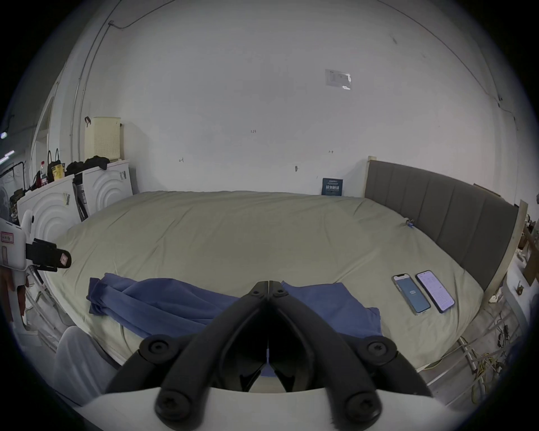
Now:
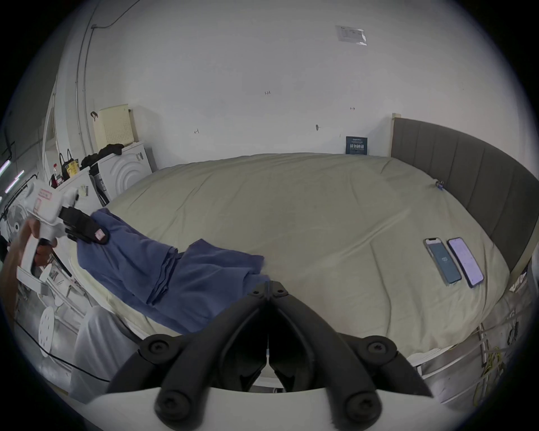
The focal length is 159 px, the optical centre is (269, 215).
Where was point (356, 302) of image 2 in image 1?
hidden
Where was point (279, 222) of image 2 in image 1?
[257, 263]
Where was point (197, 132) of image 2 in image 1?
[181, 161]
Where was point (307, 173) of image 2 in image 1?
[284, 214]
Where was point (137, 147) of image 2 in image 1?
[122, 165]
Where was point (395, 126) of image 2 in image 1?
[370, 168]
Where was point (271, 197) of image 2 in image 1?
[249, 238]
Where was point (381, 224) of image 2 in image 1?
[352, 265]
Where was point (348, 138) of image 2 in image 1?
[324, 180]
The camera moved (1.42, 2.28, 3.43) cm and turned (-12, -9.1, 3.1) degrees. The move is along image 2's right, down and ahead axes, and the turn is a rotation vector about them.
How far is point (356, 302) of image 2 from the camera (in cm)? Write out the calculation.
Same point in image 1: hidden, so can't triangulate
Depth ≈ 21.6 cm
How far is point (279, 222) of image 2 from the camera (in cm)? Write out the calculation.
Same point in image 1: (257, 263)
Lens distortion: small
Corrected for the turn = (257, 263) rotated by (12, 9.1, -3.1) degrees = (284, 228)
Shift in y = 228 - 222 = 6 px, too small to triangulate
Depth ≈ 41.3 cm
